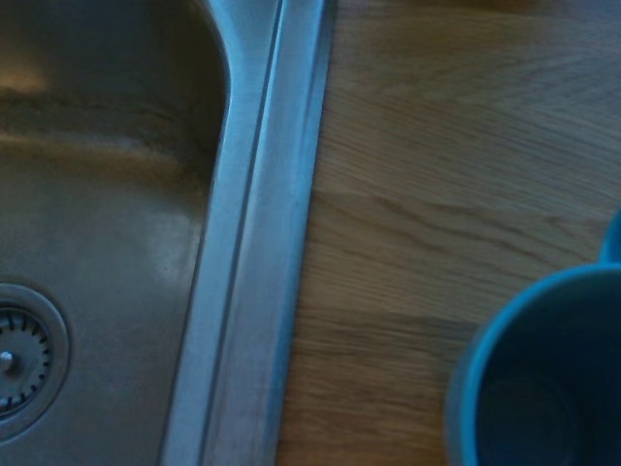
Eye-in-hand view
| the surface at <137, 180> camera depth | 45.6 centimeters. |
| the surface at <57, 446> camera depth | 40.5 centimeters. |
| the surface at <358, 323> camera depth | 24.8 centimeters. |
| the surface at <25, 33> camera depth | 36.6 centimeters. |
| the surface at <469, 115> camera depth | 27.6 centimeters. |
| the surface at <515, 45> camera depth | 28.6 centimeters. |
